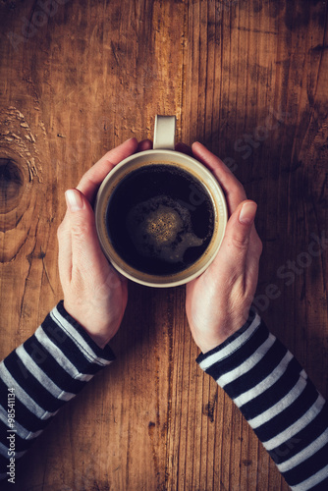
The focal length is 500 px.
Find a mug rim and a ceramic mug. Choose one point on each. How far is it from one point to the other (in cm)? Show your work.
Mug rim: at (199, 177), depth ~ 36.0 cm
Ceramic mug: at (160, 214), depth ~ 37.6 cm
Difference in the image plane ~ 3.8 cm
Depth difference = 37.6 - 36.0 = 1.6 cm
Straight-line distance = sqrt(difference in the image plane**2 + depth difference**2) = sqrt(3.8**2 + 1.6**2) = 4.1 cm
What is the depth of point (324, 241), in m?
0.407
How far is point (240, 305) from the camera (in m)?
0.373
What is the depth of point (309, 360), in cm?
40.4
